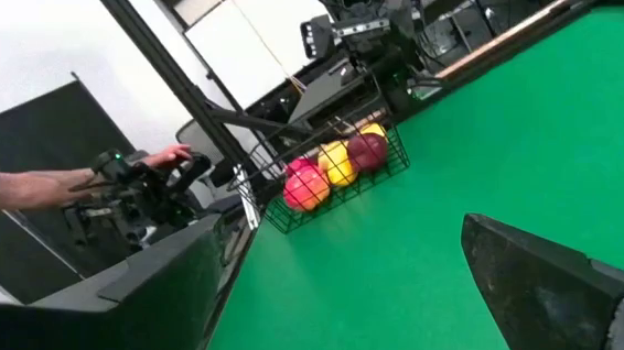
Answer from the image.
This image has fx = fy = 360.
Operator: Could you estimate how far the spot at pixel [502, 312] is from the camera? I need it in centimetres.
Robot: 8.9 cm
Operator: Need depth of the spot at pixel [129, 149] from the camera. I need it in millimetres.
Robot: 2677 mm
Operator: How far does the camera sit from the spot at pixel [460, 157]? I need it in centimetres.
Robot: 47.5 cm
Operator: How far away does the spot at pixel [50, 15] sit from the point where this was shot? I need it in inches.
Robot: 113.0 in
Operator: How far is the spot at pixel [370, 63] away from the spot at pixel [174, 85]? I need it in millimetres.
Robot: 398 mm
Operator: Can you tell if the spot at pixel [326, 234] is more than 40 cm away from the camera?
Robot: Yes
